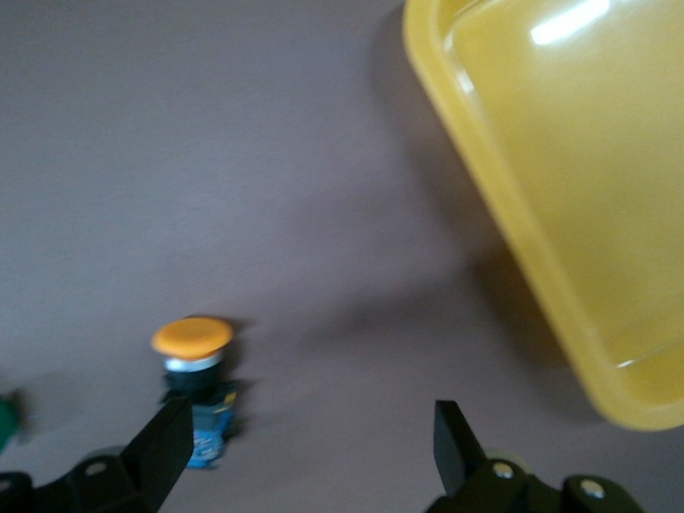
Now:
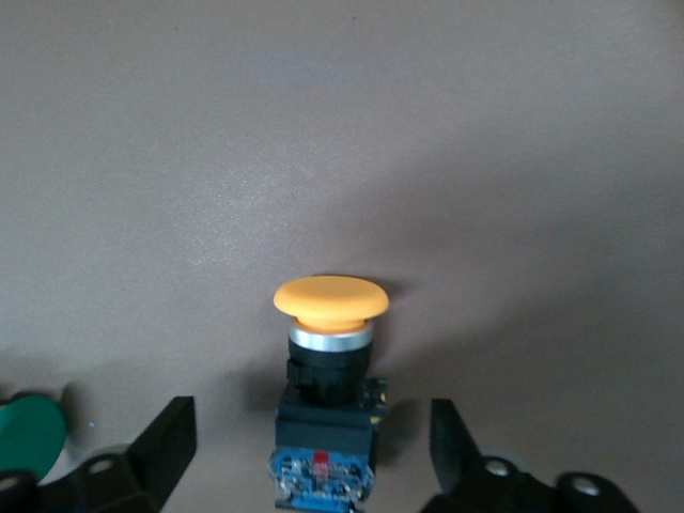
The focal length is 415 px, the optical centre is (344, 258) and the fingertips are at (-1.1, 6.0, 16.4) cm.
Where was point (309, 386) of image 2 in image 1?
[180, 391]
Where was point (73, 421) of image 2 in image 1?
[21, 416]
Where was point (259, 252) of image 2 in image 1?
[150, 301]
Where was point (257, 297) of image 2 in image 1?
[149, 330]
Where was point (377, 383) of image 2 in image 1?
[228, 385]
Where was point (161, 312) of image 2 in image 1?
[83, 340]
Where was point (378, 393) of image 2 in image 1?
[228, 392]
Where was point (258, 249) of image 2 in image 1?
[150, 298]
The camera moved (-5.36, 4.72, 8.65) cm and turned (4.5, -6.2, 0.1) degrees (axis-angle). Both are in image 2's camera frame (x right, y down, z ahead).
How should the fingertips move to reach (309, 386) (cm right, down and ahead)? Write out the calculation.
Match in image 1: (180, 391)
Lens distortion: small
With the camera's turn undone = (180, 391) rotated by (-4.5, 6.2, -0.1) degrees = (226, 423)
Parallax in x = 226 - 309 = -83 px
Pixels from centre = 226 - 344 = -118 px
Depth = (focal length * move right - pixels from centre * move ahead) / parallax = (415 * (-5.36) - (-118) * 8.65) / (-83) = (-2224.4 - (-1020.7)) / (-83) = -1203.7 / (-83) = 14.5 cm
Right of the camera = (x - centre x) * depth / focal length = (309 - 344) * 14.5 / 415 = -1.2 cm
Down from the camera = (y - centre y) * depth / focal length = (386 - 258) * 14.5 / 415 = 4.5 cm
Offset = (right, down, depth) - fingertips = (-1.2, 4.5, 14.5) - (-1.1, 6.0, 16.4) = (-0.1, -1.5, -1.9) cm
Is that point where the fingertips would close? maybe
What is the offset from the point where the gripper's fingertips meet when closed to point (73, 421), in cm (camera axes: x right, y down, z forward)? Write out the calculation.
Match in image 1: (21, 416)
Lens distortion: small
With the camera's turn undone = (21, 416) rotated by (-4.5, 6.2, -0.1) degrees = (79, 442)
Parallax in y = 442 - 421 = 21 px
Pixels from centre = 442 - 258 = 184 px
Depth = (focal length * move down - pixels from centre * move ahead) / parallax = (415 * 4.72 - 184 * 8.65) / 21 = (1958.8 - 1591.6) / 21 = 367.2 / 21 = 17.5 cm
Right of the camera ≈ -11.6 cm
Down from the camera ≈ 7.0 cm
Offset = (right, down, depth) - fingertips = (-11.6, 7.0, 17.5) - (-1.1, 6.0, 16.4) = (-10.5, 1.0, 1.1) cm
Is that point where the fingertips would close? no
